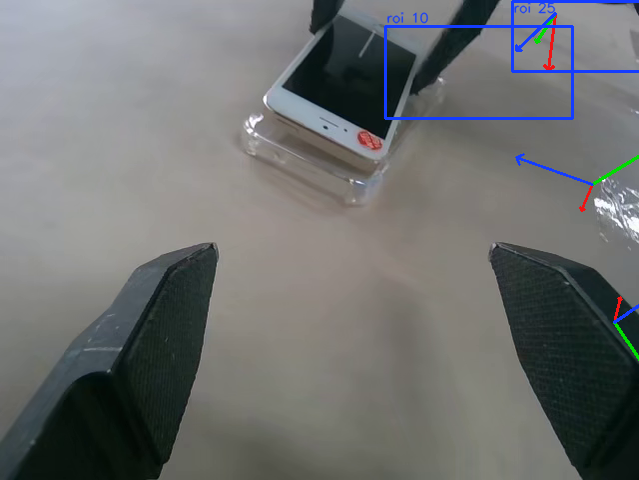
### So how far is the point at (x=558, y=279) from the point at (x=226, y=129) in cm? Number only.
13.6

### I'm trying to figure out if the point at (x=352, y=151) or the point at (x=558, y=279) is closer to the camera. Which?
point at (x=558, y=279)

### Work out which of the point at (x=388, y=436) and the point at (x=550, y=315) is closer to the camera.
point at (x=550, y=315)

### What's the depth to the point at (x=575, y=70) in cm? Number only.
30.2

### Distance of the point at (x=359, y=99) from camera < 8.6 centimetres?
No

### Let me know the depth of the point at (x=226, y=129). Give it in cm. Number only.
16.5

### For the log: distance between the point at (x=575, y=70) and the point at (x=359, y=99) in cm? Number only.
23.0

